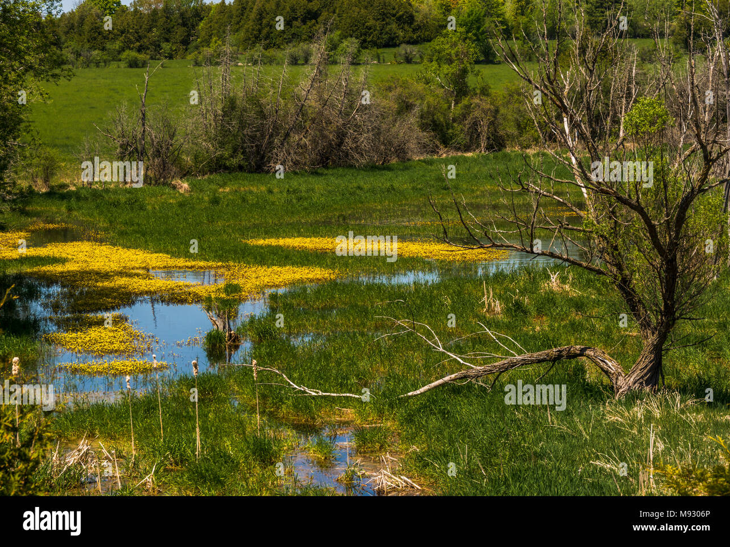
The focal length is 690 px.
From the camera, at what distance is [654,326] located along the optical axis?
27.1 ft

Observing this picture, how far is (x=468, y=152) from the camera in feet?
191

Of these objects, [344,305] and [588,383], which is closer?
[588,383]

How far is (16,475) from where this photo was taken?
457cm

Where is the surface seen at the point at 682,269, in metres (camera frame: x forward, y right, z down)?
(7.97, 3.68, -0.05)

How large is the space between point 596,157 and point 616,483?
3.63 meters

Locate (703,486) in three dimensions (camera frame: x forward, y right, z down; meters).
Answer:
(4.16, 2.05, 1.29)

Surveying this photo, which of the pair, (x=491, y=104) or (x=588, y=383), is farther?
(x=491, y=104)

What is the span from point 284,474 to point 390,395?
7.92ft

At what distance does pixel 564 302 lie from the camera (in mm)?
14671

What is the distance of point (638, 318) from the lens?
8493 mm

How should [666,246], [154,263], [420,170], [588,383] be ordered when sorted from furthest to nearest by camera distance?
[420,170] > [154,263] > [588,383] > [666,246]

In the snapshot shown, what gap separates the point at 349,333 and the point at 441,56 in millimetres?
62354

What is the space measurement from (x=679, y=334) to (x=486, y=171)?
33371mm

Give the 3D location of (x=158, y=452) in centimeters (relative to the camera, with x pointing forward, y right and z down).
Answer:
(761, -228, 197)

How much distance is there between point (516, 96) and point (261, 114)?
27012mm

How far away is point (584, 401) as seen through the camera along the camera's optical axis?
28.5 ft

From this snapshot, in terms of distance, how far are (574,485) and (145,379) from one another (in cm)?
723

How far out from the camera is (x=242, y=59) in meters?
74.0

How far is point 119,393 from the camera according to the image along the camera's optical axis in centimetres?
1010

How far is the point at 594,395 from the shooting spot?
898 centimetres

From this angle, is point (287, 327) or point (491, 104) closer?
point (287, 327)
